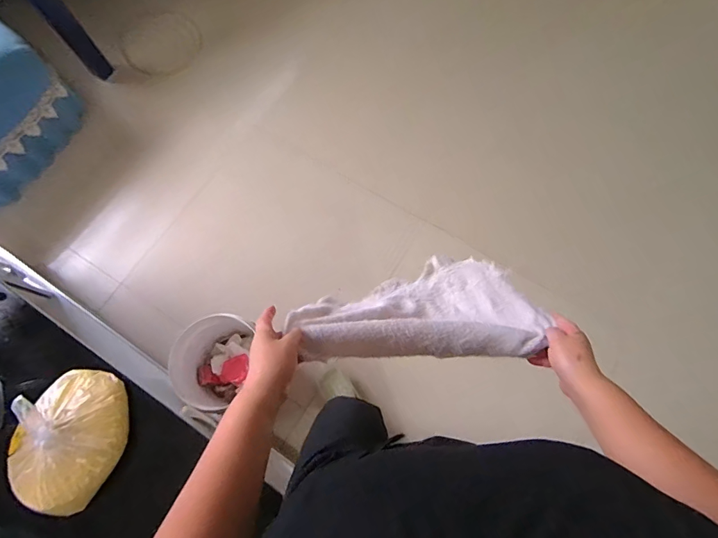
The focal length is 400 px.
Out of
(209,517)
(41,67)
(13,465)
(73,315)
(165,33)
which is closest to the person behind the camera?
(209,517)

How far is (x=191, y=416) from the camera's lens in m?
1.042

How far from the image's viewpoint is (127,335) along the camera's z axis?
1462 millimetres

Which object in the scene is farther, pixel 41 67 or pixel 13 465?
pixel 41 67

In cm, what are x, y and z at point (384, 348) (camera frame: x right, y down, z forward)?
(3.5, 11.1, 55.8)

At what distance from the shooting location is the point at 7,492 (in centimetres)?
82.2

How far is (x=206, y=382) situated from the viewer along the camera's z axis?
124.7 cm

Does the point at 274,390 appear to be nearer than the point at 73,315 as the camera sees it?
Yes

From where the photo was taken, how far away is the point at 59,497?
2.505 feet

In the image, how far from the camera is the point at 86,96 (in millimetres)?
1743

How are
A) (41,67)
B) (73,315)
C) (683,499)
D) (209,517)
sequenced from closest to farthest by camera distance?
(209,517) → (683,499) → (73,315) → (41,67)

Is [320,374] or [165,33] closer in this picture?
[320,374]

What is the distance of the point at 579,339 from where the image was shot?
53.8cm

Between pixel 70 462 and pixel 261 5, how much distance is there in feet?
7.184

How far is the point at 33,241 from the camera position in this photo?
1653mm

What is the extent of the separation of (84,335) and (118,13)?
139.4 centimetres

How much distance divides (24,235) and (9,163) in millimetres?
305

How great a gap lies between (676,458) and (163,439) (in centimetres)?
93.2

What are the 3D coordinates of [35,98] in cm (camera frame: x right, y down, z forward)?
(-118.2, -62.2, 145.8)

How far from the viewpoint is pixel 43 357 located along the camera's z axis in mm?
1014

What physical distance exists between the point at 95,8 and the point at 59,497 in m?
1.796

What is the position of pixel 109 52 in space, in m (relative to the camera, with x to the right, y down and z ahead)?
(-1.093, -0.950, 1.746)

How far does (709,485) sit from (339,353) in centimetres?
41.1
